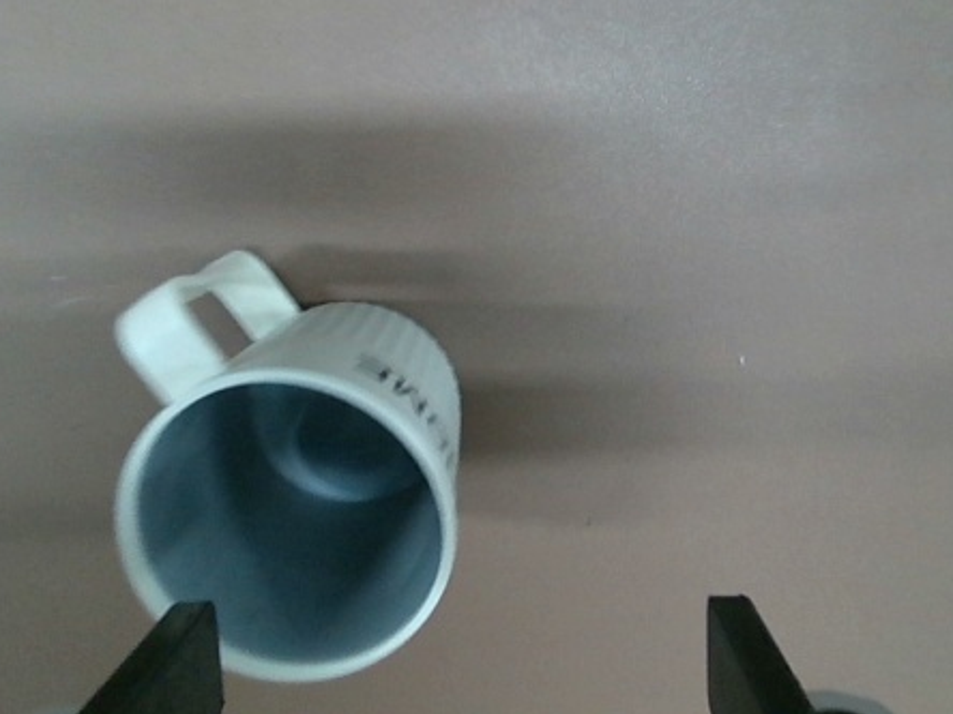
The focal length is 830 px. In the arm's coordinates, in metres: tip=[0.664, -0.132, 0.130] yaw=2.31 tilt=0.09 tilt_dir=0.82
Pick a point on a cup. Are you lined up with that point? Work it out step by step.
Cup: pixel (284, 498)
Spot straight below the gripper: (484, 395)
Error right in the image ≈ -0.068 m
Error up in the image ≈ -0.027 m
Image right, in the arm's axes = (cos(yaw), sin(yaw)) = (cos(2.31), sin(2.31)) = (-0.674, 0.739)
Image up, in the arm's axes = (-sin(yaw), cos(yaw)) = (-0.739, -0.674)
Move = error right × image right + error up × image up = -0.068 × (-0.674, 0.739) + (-0.027) × (-0.739, -0.674) = (0.066, -0.032) m
Target = tip + move = (0.664, -0.132) + (0.066, -0.032) = (0.730, -0.164) m
Length of the move = √(0.066² + (-0.032)²) = 0.073 m
Lined up (within 0.02 m)? 0.073 ≥ 0.02, so no
